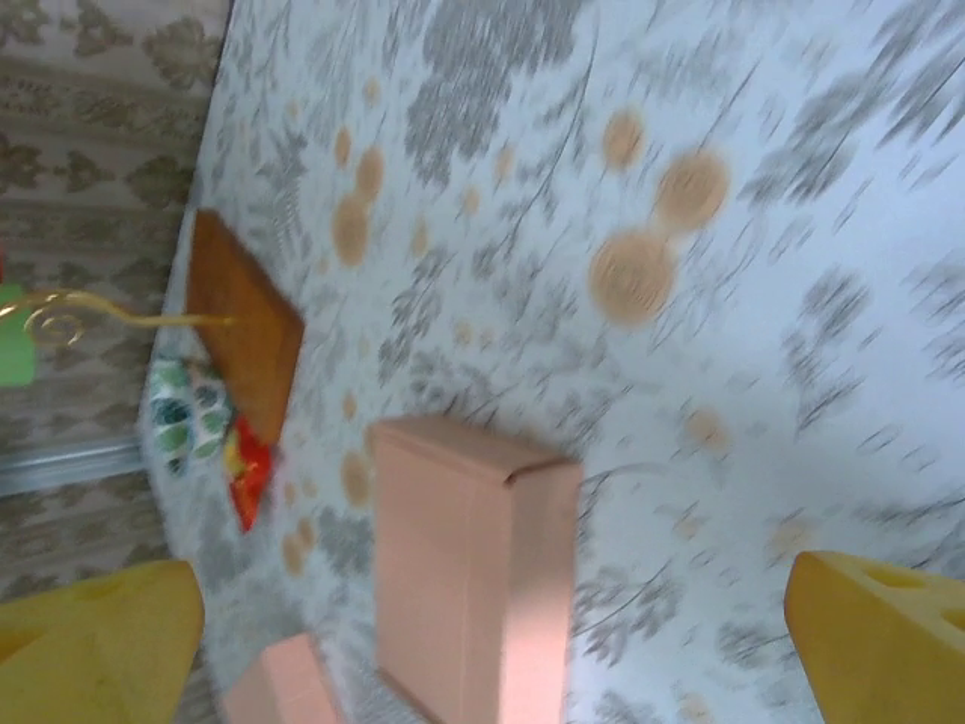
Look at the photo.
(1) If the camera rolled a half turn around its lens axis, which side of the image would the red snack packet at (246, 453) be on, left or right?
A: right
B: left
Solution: A
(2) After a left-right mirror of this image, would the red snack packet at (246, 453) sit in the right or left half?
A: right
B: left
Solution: A
